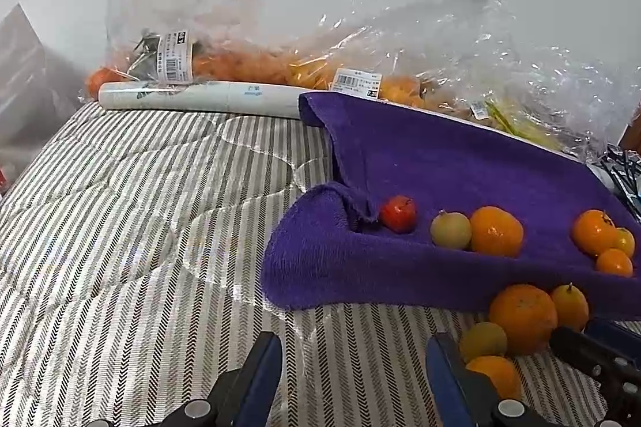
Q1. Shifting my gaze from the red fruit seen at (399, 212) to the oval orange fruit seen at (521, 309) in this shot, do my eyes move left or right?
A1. Right

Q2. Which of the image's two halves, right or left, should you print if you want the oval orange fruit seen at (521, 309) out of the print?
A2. Left

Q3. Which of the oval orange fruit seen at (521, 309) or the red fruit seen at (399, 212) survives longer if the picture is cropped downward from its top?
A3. The oval orange fruit

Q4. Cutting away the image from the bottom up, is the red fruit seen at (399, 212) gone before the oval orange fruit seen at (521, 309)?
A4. No

